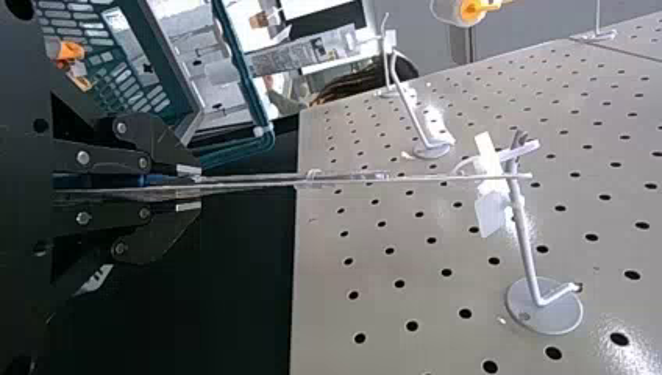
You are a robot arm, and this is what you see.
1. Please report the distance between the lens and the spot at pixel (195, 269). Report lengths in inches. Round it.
11 inches.
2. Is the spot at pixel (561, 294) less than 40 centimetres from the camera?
Yes.
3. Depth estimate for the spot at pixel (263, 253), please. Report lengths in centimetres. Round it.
28 centimetres.
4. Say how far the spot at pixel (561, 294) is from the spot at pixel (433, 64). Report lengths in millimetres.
4273 millimetres.
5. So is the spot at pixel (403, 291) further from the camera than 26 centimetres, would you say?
No.
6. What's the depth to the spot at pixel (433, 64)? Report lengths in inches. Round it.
159 inches.
